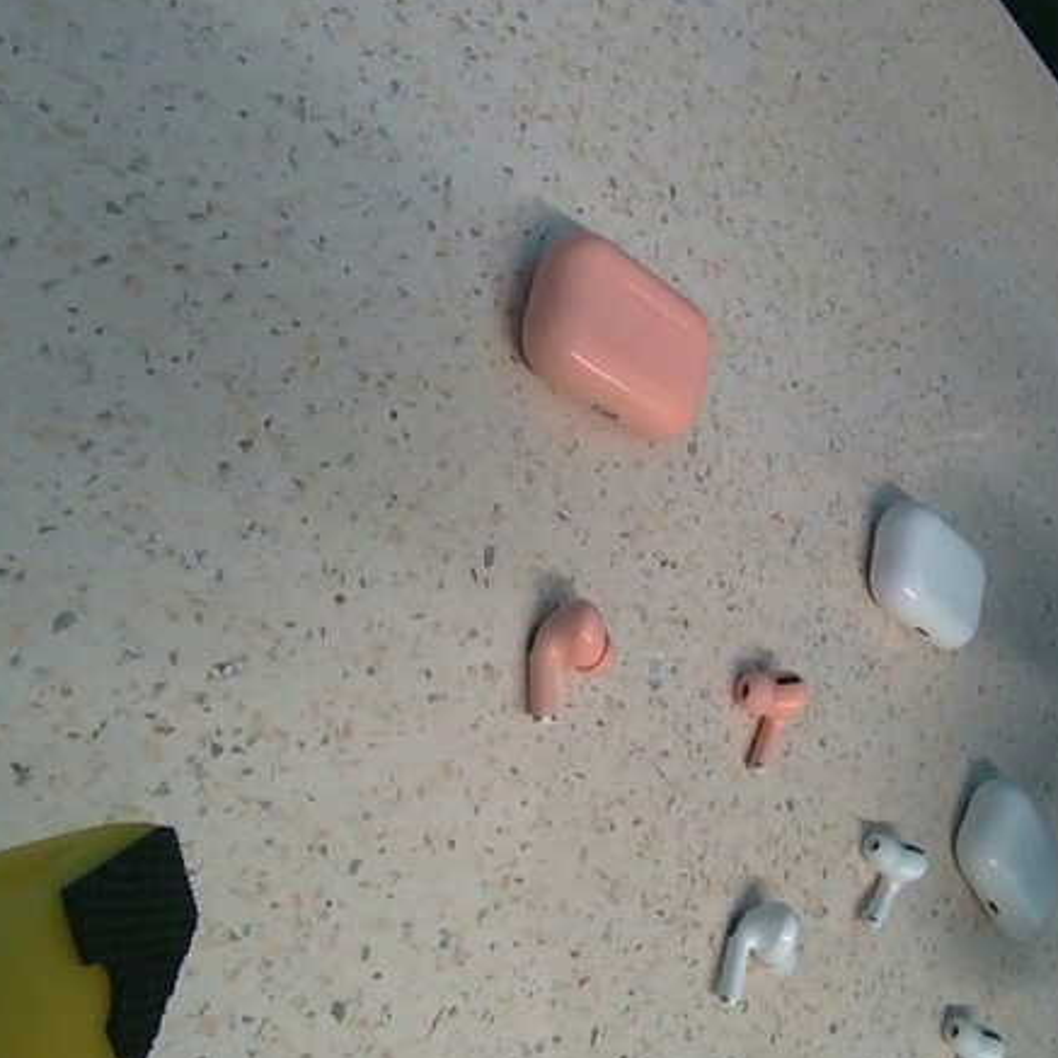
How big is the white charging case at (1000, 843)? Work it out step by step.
True size ~ 6.0 cm
Edges: (973, 794), (1045, 926)
Size in the image = sqrt((1045 - 973)**2 + (926 - 794)**2) = 150 px
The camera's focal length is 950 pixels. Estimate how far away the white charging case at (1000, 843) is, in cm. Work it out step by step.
Distance = focal length * true size / size in the image = 950 * 6.0 / 150 = 38.0 cm
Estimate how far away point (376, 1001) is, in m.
0.20
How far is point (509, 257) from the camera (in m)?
0.25
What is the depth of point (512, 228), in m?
0.26
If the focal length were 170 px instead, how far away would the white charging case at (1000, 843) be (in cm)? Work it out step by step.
Distance = focal length * true size / size in the image = 170 * 6.0 / 150 = 6.8 cm
